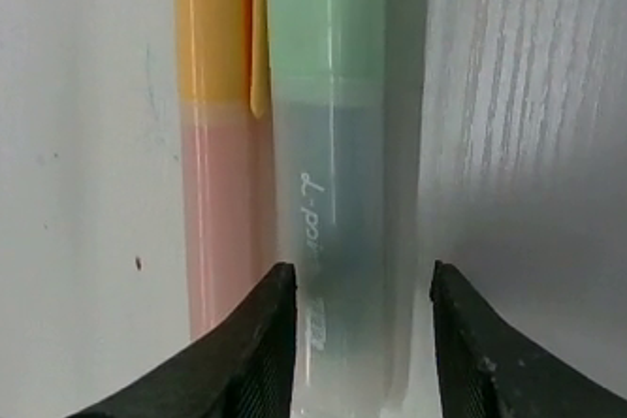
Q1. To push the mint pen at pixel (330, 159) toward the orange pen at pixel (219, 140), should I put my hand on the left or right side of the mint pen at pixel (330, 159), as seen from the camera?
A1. right

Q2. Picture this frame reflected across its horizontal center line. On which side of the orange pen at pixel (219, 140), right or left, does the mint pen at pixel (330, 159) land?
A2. right

